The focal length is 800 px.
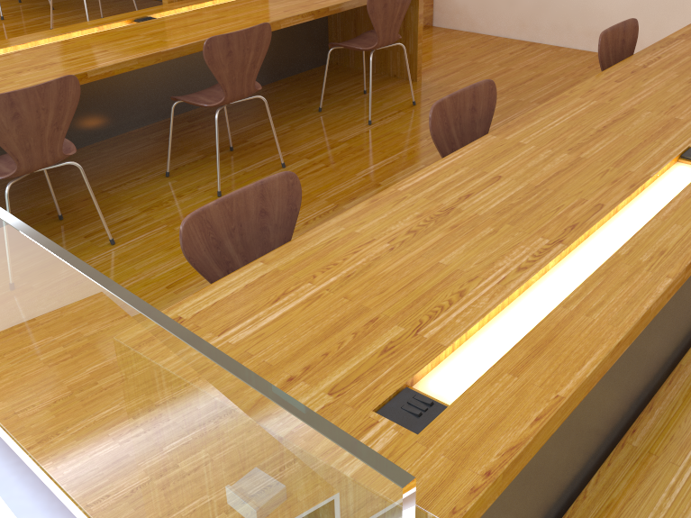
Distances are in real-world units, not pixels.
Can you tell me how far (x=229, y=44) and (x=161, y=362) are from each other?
2.25 metres

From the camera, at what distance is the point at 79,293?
146 centimetres

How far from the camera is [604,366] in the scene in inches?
57.4

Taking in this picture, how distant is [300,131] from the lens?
13.9 feet

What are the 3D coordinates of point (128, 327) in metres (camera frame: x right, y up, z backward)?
(-0.37, -0.12, -1.36)

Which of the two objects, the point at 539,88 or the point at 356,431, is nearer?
the point at 356,431

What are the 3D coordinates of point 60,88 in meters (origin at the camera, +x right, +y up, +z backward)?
(-0.99, 0.59, -2.76)

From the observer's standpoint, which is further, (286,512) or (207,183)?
(207,183)

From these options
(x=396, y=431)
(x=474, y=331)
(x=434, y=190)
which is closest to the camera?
(x=396, y=431)

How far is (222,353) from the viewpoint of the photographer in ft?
3.94

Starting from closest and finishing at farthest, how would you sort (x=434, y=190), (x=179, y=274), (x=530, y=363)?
(x=530, y=363) → (x=434, y=190) → (x=179, y=274)

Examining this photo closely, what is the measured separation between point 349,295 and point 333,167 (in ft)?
7.22

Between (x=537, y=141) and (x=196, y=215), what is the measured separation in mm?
1105

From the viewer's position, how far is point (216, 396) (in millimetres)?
1219

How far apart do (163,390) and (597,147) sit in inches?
60.2

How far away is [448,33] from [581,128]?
376cm

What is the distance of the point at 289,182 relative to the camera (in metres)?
2.00

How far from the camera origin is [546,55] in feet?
17.8

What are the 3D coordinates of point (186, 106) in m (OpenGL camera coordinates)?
(-0.90, 0.87, -4.53)

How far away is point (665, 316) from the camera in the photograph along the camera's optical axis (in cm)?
176

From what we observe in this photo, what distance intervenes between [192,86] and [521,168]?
2.78m

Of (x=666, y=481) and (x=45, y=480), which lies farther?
(x=45, y=480)

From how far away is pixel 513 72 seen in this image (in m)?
5.08
